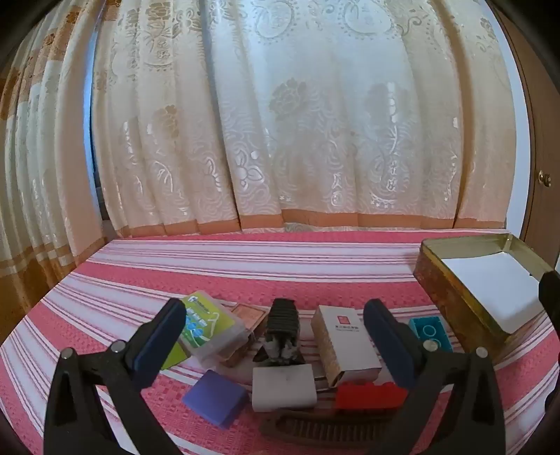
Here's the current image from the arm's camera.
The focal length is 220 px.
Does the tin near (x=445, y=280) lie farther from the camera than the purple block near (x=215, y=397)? yes
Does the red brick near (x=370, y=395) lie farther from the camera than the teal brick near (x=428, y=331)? no
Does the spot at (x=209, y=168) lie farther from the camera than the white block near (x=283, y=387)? yes
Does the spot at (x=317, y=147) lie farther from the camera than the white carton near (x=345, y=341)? yes
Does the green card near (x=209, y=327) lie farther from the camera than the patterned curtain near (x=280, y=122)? no
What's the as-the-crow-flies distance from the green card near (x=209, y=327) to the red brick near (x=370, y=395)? approx. 13.7 centimeters
